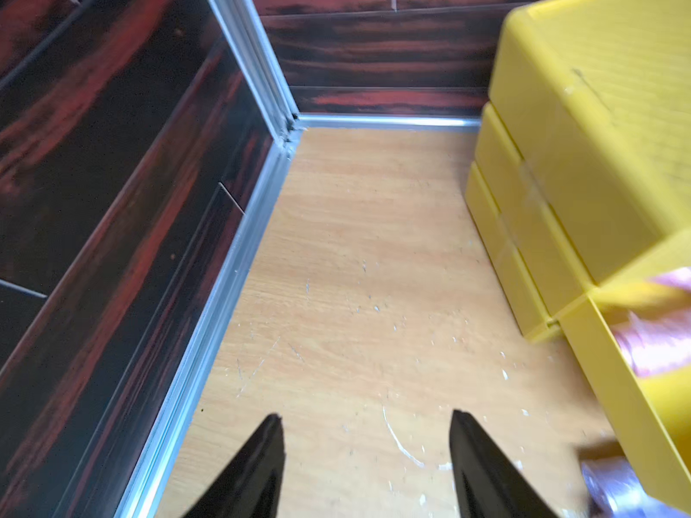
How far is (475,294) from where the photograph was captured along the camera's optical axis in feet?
1.181

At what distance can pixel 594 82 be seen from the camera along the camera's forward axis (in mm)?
184

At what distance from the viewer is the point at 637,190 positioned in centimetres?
15.1

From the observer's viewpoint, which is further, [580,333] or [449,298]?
[449,298]

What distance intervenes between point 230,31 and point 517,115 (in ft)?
1.379

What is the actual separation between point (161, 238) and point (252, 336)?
0.167m

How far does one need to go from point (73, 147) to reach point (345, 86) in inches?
14.87

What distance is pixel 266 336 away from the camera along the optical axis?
0.393 metres

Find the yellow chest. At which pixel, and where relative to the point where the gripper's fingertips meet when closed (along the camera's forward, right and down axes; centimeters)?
(601, 147), offset (7.2, 14.9, -11.4)

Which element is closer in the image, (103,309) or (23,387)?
(23,387)

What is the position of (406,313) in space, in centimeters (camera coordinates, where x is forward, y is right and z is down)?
(36.9, 7.9, 6.6)

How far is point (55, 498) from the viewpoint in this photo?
0.318 meters

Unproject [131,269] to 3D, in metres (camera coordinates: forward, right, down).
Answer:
(0.358, -0.252, 0.012)

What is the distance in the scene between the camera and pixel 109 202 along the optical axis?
12.88 inches

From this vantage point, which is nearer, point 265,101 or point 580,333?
point 580,333

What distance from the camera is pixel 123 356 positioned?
0.365 meters

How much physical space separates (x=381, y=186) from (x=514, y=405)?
32.7 cm

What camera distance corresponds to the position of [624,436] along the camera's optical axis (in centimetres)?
19.8
